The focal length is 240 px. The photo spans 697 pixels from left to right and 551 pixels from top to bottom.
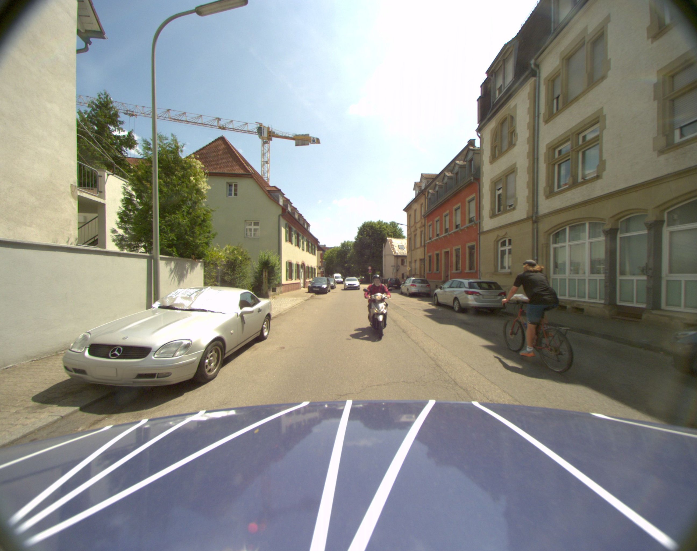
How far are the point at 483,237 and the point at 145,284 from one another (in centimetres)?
1657

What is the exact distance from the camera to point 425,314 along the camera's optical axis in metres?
10.8

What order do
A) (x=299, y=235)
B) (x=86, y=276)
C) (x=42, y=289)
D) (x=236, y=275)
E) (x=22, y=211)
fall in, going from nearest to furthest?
(x=42, y=289) < (x=86, y=276) < (x=22, y=211) < (x=236, y=275) < (x=299, y=235)

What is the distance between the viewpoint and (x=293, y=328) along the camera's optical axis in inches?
312

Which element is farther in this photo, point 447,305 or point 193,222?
point 447,305

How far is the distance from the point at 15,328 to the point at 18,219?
4.17 metres

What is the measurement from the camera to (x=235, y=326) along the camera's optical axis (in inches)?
176

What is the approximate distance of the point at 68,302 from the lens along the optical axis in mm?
4592

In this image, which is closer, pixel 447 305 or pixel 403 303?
pixel 447 305

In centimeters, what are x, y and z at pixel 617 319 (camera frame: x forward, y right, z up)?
(808, 882, -136)

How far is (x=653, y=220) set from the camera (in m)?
6.98

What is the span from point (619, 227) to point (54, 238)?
17.1 m

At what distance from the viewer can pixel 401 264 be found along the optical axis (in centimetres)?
4747

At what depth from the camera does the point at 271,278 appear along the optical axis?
55.8ft

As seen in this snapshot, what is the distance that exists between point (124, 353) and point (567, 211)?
1343 centimetres

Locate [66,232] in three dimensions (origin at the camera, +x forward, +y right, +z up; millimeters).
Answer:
(7104, -8224, 1320)

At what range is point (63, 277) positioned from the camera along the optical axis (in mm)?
4499

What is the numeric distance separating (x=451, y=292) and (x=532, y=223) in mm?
4885

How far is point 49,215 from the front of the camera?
21.8 feet

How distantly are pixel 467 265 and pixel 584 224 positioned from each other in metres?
8.94

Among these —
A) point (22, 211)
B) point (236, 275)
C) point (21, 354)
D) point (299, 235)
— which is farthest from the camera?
point (299, 235)

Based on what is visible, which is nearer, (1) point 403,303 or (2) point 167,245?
(2) point 167,245

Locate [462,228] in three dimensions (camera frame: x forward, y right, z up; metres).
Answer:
(18.68, 8.59, 3.81)
